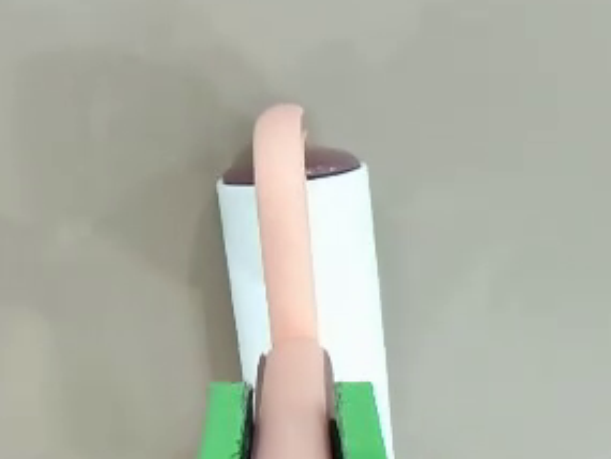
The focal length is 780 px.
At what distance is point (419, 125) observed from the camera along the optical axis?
27.6cm

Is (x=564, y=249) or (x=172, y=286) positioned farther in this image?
(x=564, y=249)

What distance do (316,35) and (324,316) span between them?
0.322 ft

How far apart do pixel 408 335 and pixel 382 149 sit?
7.0cm

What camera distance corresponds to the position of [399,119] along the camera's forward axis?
0.891 ft

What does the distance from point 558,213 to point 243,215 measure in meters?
0.17

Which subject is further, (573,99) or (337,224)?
(573,99)

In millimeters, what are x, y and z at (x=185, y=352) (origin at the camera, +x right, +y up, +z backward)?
(-38, -39, -243)

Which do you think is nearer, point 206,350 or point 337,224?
point 337,224

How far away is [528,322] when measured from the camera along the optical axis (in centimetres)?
31.5

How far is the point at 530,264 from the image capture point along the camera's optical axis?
31.1 cm

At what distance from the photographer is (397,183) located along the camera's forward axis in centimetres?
27.4

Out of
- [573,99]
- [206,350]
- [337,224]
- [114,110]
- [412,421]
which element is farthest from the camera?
[573,99]

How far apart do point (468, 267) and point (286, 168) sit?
14.2 centimetres

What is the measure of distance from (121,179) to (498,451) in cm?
19.7

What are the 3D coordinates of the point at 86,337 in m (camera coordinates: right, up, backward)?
(-0.066, -0.033, -0.227)

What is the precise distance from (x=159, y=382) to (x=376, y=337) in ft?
0.23

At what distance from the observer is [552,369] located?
327mm

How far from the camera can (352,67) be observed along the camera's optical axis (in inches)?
10.21

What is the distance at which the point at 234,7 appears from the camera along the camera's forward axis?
23.6cm

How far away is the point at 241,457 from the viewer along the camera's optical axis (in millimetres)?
133

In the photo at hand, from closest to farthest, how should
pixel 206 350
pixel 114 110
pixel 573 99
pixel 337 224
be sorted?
pixel 337 224 → pixel 114 110 → pixel 206 350 → pixel 573 99

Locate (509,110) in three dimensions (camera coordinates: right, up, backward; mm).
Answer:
(80, 46, -296)
